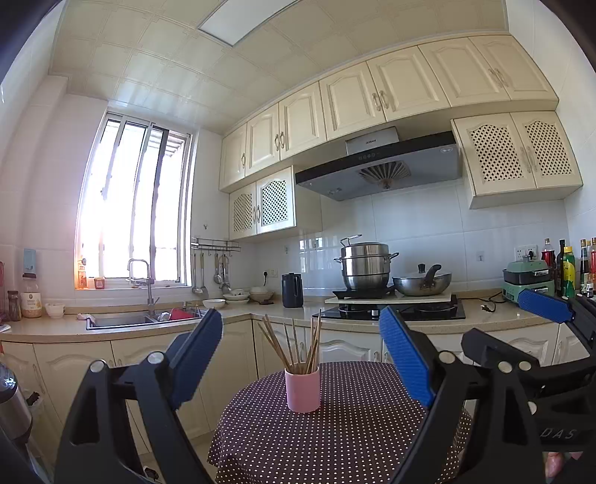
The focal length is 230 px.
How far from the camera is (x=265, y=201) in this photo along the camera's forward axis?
5.415 ft

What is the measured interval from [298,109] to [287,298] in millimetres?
1264

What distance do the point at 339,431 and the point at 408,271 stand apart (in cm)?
114.5

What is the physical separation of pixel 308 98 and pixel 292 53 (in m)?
0.350

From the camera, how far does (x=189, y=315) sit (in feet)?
4.047

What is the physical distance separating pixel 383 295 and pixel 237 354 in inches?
34.38

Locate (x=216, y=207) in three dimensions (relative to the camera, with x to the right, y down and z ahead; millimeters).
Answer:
(-695, -348, 1822)

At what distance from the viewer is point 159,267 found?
1.472m

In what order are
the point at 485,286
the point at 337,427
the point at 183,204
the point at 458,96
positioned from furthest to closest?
the point at 183,204 → the point at 485,286 → the point at 458,96 → the point at 337,427

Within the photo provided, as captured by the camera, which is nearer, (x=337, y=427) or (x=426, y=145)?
(x=337, y=427)

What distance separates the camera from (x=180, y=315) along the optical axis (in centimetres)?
116.9

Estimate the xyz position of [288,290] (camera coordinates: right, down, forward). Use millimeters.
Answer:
(-73, 266, 1466)

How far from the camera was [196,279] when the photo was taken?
161.8cm

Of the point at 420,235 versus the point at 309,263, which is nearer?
the point at 420,235

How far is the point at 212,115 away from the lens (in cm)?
158.5

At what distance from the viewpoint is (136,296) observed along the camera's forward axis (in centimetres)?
119.7

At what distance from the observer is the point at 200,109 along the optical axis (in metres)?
1.469
